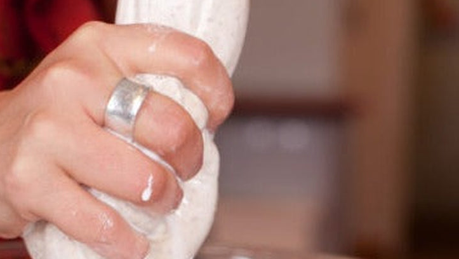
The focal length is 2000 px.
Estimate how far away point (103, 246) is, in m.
0.807
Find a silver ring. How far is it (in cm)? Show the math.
Location: (124, 107)
Edges: (116, 132), (133, 81)
Apparent span = sqrt((133 - 116)^2 + (132 - 81)^2) = 54 px
Physical span ≈ 2.1 cm
Distance from the camera = focal length * physical span / apparent span = 2000 * 2.1 / 54 = 77.8 cm
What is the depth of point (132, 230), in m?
0.811
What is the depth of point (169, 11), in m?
0.824
